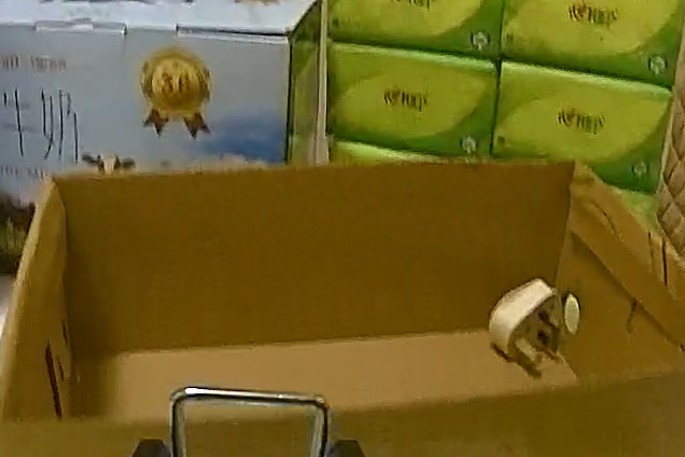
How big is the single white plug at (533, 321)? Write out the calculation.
Actual size ≈ 5.6 cm
Edges: (514, 364), (551, 286)
Apparent size = sqrt((551 - 514)^2 + (364 - 286)^2) = 86 px
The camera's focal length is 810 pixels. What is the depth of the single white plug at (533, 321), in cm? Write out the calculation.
Depth = focal length * actual size / apparent size = 810 * 5.6 / 86 = 52.7 cm
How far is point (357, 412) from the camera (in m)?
0.279
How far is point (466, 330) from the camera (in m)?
0.536
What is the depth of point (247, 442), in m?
0.282
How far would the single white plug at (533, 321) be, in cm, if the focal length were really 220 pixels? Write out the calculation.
Depth = focal length * actual size / apparent size = 220 * 5.6 / 86 = 14.3 cm
